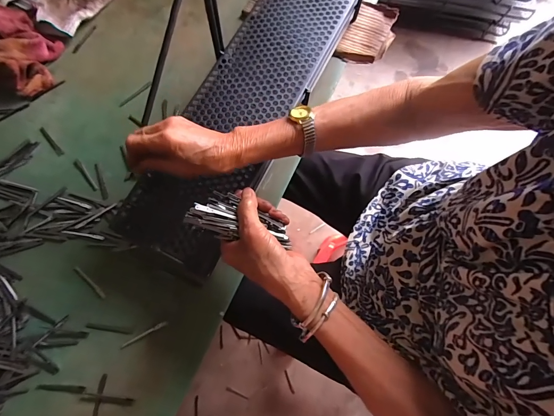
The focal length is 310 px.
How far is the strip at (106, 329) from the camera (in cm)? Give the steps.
Endpoints: (85, 325), (132, 332)
Physical size ≈ 6.4 cm
Size in the image = sqrt((132 - 85)^2 + (332 - 325)^2) = 48 px
Distance from the camera = focal length * physical size / size in the image = 310 * 6.4 / 48 = 41.3 cm
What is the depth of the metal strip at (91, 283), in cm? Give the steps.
Endpoints: (75, 267), (104, 298)
Physical size ≈ 6.1 cm
Size in the image = sqrt((104 - 75)^2 + (298 - 267)^2) = 42 px
Distance from the camera = focal length * physical size / size in the image = 310 * 6.1 / 42 = 45.0 cm
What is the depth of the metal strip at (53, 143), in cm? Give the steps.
Endpoints: (39, 128), (62, 156)
Physical size ≈ 5.9 cm
Size in the image = sqrt((62 - 39)^2 + (156 - 128)^2) = 36 px
Distance from the camera = focal length * physical size / size in the image = 310 * 5.9 / 36 = 50.8 cm
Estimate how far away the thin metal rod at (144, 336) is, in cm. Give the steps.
Endpoints: (120, 348), (167, 322)
Physical size ≈ 7.2 cm
Size in the image = sqrt((167 - 120)^2 + (348 - 322)^2) = 54 px
Distance from the camera = focal length * physical size / size in the image = 310 * 7.2 / 54 = 41.3 cm
